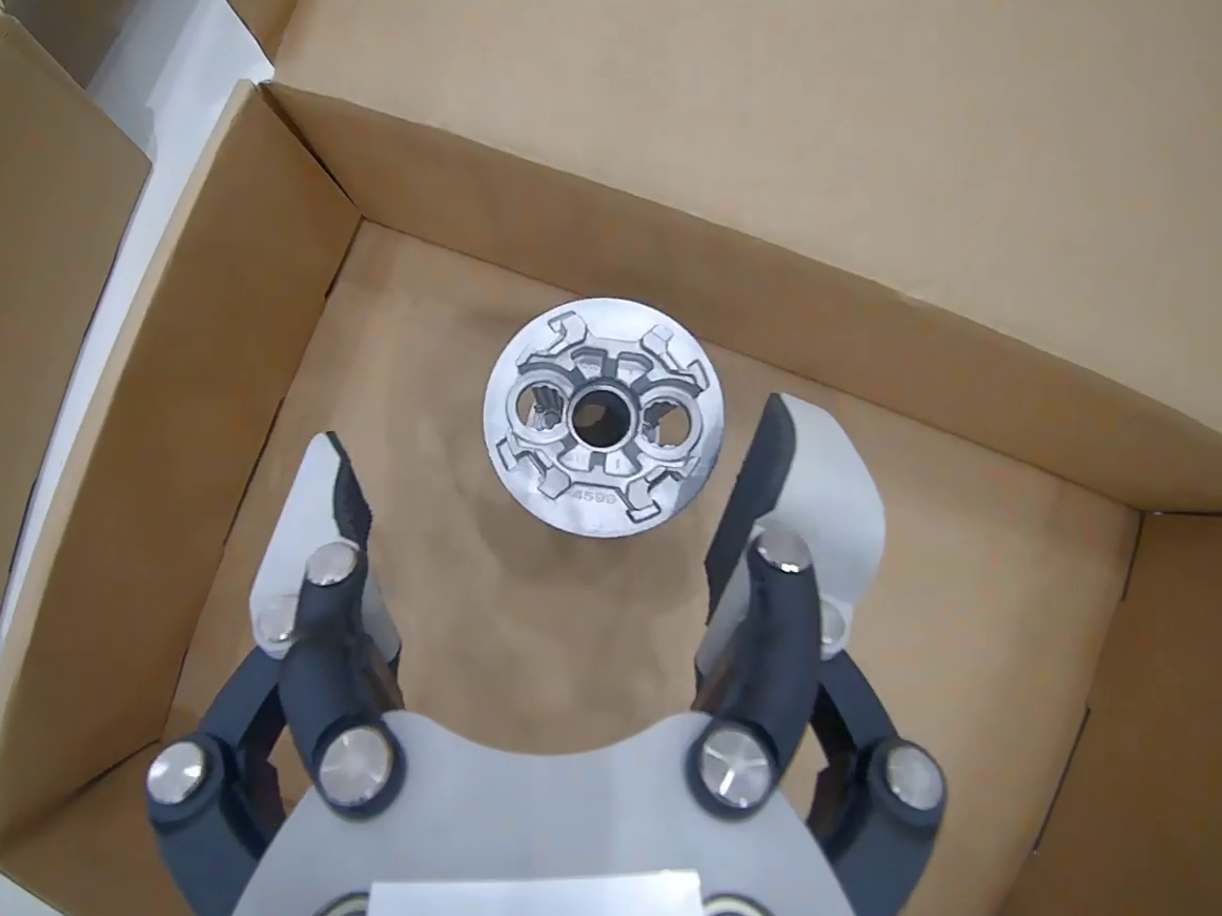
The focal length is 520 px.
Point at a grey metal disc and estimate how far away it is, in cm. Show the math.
Position in the image: (605, 430)
Edge pixels: (483, 418), (722, 418)
Apparent size = 722 - 483 = 239 px
Real size ~ 5.5 cm
Depth = focal length * real size / apparent size = 520 * 5.5 / 239 = 12.0 cm
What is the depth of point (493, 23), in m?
0.118
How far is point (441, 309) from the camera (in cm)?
18.4
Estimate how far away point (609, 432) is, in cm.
12.3
